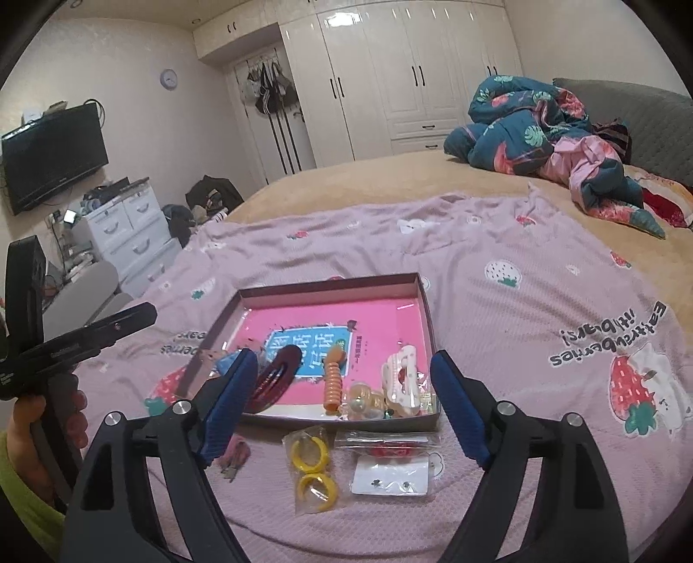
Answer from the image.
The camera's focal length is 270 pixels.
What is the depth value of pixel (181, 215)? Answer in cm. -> 160.3 cm.
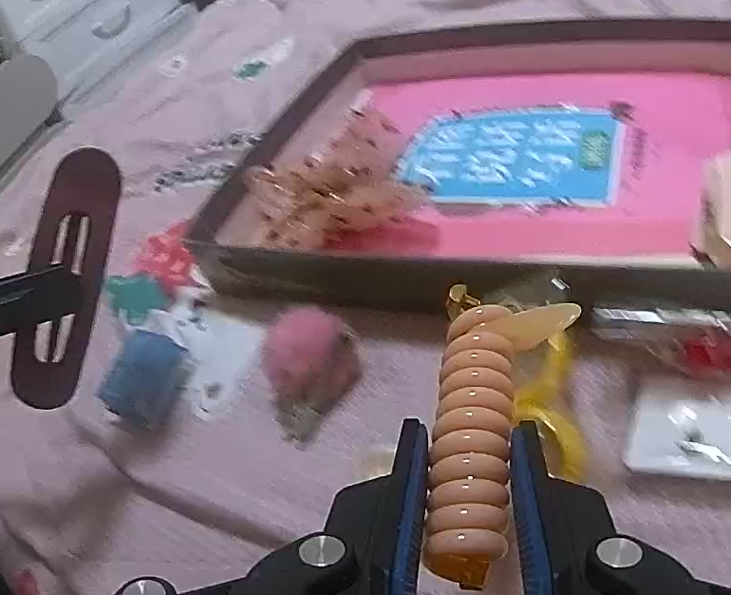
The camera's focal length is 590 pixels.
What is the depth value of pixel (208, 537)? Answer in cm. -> 21.5 cm.
